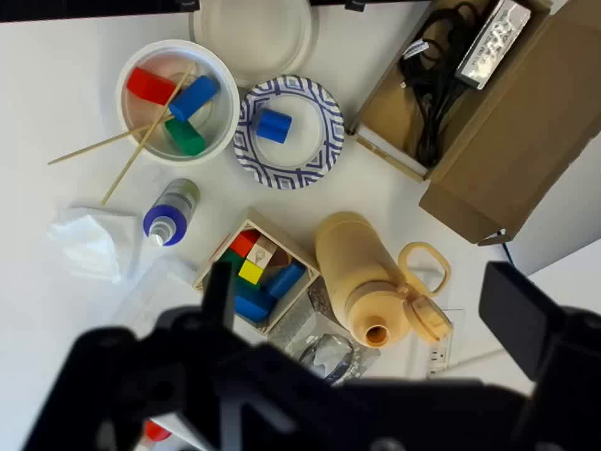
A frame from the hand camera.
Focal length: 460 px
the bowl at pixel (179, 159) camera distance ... 585mm
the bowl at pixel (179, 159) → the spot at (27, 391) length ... 501mm
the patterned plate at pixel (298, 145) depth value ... 645mm
